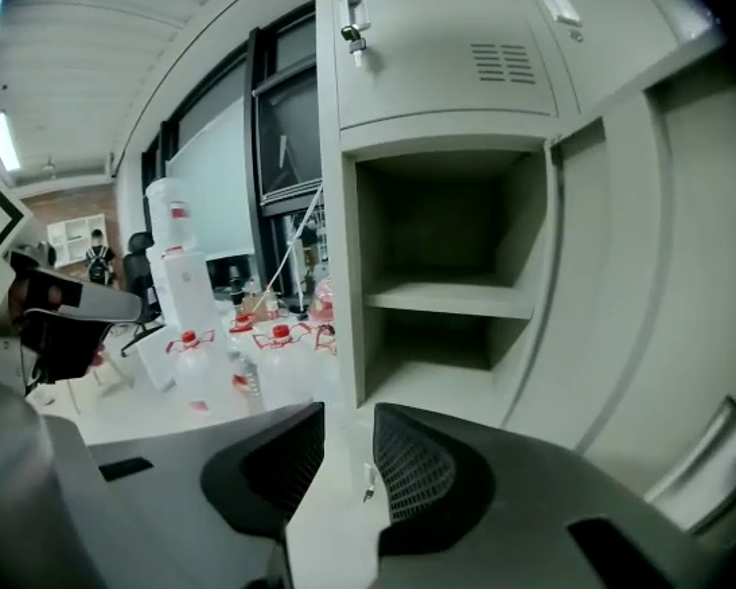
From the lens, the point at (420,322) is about sixty-nine centimetres away.
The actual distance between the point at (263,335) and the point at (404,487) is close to seventy-seven centimetres.
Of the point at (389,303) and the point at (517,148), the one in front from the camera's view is the point at (517,148).
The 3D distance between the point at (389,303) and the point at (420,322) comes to forty centimetres.
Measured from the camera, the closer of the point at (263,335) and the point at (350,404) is the point at (350,404).
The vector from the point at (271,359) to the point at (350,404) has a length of forty-five centimetres.
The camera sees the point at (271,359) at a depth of sixty-seven centimetres.
